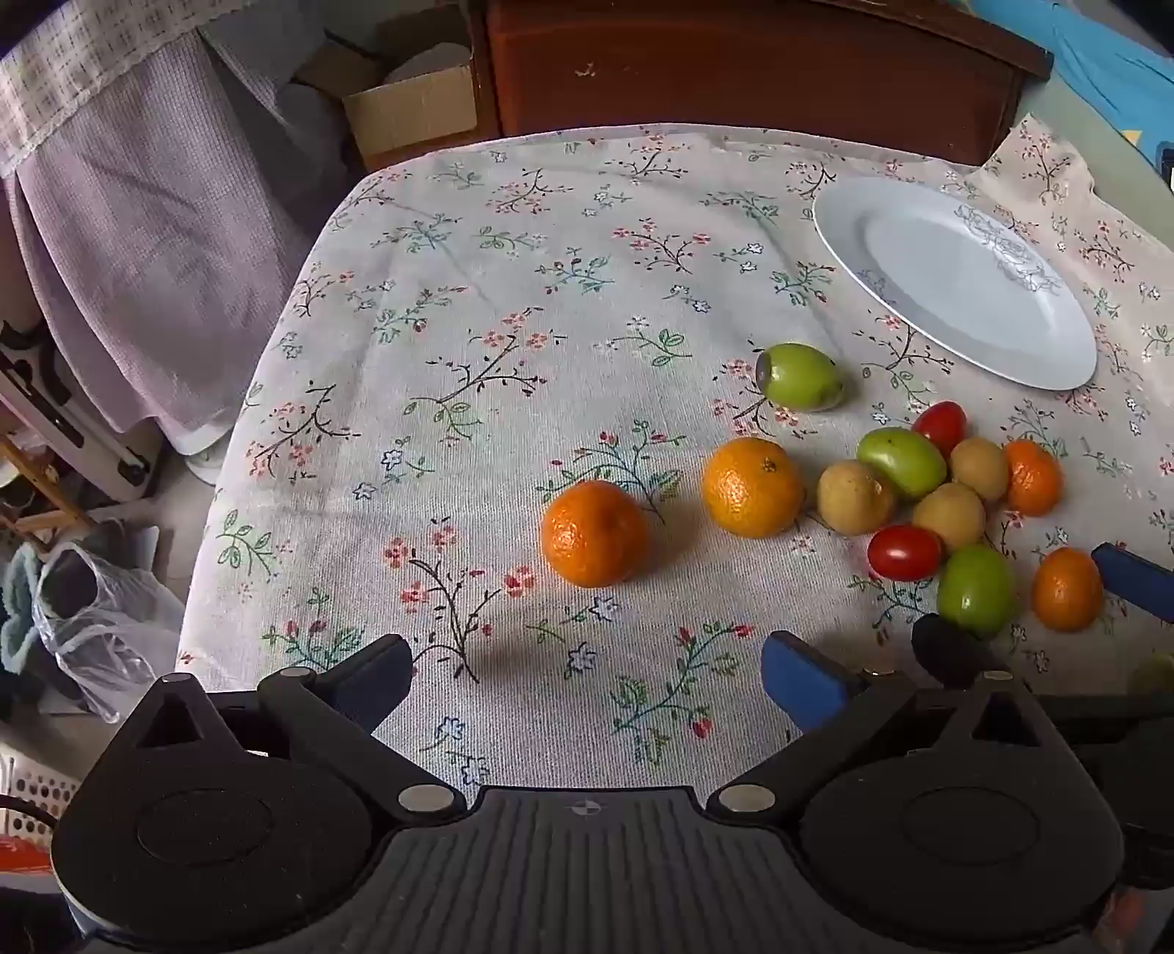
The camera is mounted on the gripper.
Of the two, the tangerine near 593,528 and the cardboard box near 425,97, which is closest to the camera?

Should be the tangerine.

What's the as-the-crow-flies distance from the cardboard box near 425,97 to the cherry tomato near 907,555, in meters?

Looks like 0.519 m.

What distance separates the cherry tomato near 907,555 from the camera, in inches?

About 6.3 in.

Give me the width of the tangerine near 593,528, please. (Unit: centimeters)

It's about 3.2 cm across.

